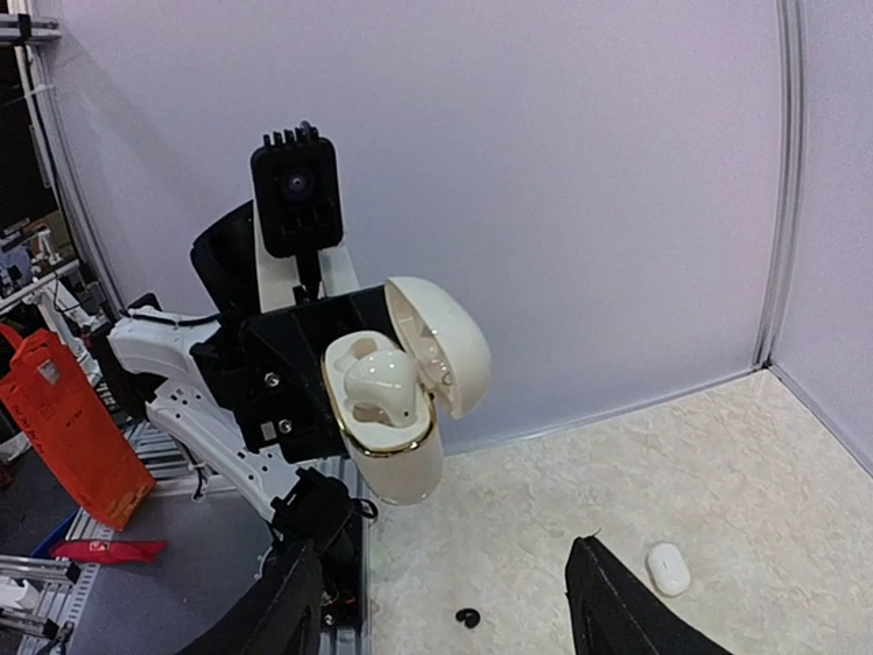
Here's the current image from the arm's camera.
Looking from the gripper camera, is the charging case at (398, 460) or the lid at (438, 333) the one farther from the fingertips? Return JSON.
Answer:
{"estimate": "lid"}
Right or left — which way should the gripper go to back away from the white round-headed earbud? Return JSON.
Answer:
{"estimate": "right"}
